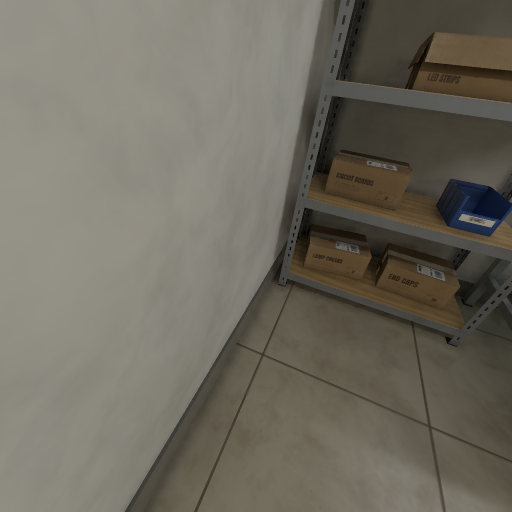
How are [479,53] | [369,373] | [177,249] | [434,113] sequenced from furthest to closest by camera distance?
[434,113], [369,373], [479,53], [177,249]

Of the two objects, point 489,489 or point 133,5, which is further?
point 489,489

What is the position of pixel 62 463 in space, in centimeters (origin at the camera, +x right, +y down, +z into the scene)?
(-24.3, 26.1, 31.1)

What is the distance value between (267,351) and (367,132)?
111.0 cm

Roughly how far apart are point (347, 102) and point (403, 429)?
1335 mm

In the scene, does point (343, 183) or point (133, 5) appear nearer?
point (133, 5)

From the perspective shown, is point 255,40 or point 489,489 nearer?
point 255,40

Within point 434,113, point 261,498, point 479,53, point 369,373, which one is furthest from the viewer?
point 434,113

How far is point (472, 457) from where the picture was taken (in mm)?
766

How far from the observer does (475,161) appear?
3.591 feet

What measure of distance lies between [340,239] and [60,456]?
123.2cm

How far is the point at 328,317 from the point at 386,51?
116.3cm

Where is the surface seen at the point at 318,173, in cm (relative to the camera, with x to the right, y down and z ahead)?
(33.6, -44.4, 133.0)

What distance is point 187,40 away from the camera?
0.950ft

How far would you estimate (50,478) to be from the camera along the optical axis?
0.300 meters

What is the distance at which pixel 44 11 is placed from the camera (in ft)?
0.544

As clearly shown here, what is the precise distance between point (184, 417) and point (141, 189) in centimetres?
65.2

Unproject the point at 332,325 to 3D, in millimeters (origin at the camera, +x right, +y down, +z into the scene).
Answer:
(350, 318, 1132)

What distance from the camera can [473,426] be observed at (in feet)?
2.761

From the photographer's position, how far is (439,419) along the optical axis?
2.781 ft

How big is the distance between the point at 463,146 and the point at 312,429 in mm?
1297

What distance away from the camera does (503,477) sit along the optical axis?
2.406 feet

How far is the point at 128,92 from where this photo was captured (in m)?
0.240
